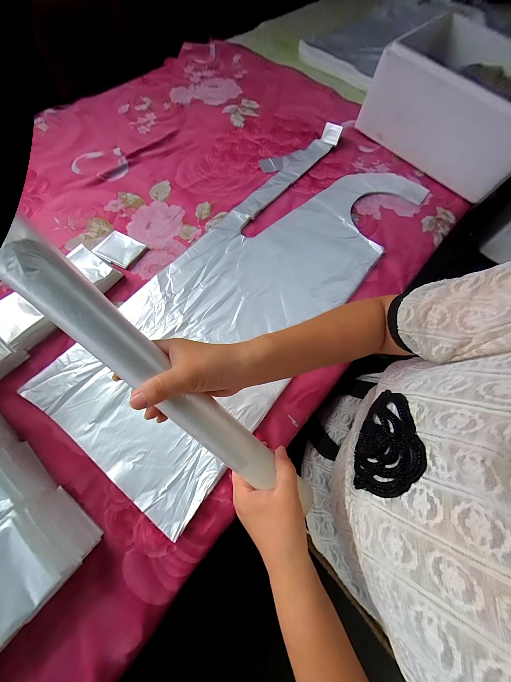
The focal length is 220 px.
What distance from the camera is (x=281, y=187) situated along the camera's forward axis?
51.3 centimetres

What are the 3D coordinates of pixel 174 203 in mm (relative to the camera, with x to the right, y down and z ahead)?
(-176, -301, 486)

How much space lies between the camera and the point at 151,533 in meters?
0.289

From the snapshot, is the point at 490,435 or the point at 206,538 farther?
the point at 206,538

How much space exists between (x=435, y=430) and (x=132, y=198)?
639 mm

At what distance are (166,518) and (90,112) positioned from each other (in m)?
0.900

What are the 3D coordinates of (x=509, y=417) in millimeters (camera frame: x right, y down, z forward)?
(178, 53, 156)

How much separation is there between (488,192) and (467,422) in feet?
2.162

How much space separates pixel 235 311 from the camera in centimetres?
40.5

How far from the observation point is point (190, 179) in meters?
0.511

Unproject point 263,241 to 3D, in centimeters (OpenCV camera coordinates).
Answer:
(1.7, -20.5, 45.7)

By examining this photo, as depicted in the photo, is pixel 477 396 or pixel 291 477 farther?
pixel 291 477

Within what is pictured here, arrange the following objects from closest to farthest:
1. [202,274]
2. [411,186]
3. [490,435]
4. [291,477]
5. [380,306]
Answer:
[490,435], [291,477], [380,306], [202,274], [411,186]

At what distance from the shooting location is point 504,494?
131 mm

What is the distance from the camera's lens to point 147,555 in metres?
0.279

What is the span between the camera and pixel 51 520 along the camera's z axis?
26.0 cm

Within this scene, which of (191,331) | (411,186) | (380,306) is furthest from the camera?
(411,186)

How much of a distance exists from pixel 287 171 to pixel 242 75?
381 millimetres

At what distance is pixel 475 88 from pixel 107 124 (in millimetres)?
775

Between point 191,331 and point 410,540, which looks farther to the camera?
point 191,331

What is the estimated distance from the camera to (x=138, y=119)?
0.569 metres

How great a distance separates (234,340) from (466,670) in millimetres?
353

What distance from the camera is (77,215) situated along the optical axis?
45.9 cm
